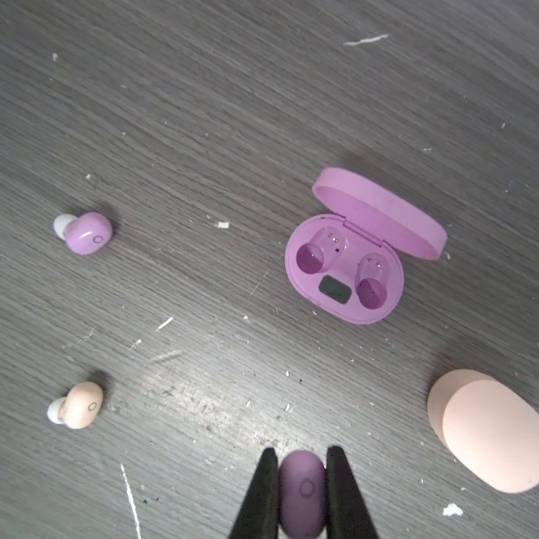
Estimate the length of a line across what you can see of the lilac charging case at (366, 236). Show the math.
Physical span: about 5.9 cm
Edge pixels: (323, 309), (392, 193)
Span in the image = sqrt((392 - 323)^2 + (309 - 193)^2) = 135 px
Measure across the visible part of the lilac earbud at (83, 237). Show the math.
Physical span: about 1.8 cm
Edge pixels: (81, 216), (85, 254)
Span in the image = sqrt((85 - 81)^2 + (254 - 216)^2) = 38 px
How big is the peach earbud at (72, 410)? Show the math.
Physical span: about 2.7 cm
Edge pixels: (56, 423), (102, 390)
Span in the image = sqrt((102 - 56)^2 + (423 - 390)^2) = 57 px
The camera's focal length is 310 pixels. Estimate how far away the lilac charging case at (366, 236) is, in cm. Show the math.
Depth = focal length * physical span / span in the image = 310 * 5.9 / 135 = 13.5 cm
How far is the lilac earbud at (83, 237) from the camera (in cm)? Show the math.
Depth = focal length * physical span / span in the image = 310 * 1.8 / 38 = 14.7 cm
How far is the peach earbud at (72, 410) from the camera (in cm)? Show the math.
Depth = focal length * physical span / span in the image = 310 * 2.7 / 57 = 14.7 cm
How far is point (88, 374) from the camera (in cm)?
16.8
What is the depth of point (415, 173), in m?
0.168
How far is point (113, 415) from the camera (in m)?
0.169
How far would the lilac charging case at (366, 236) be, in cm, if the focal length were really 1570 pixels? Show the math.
Depth = focal length * physical span / span in the image = 1570 * 5.9 / 135 = 68.6 cm
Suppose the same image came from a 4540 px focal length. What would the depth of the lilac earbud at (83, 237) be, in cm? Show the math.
Depth = focal length * physical span / span in the image = 4540 * 1.8 / 38 = 215.1 cm
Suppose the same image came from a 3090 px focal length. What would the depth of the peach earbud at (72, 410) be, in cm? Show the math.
Depth = focal length * physical span / span in the image = 3090 * 2.7 / 57 = 146.4 cm
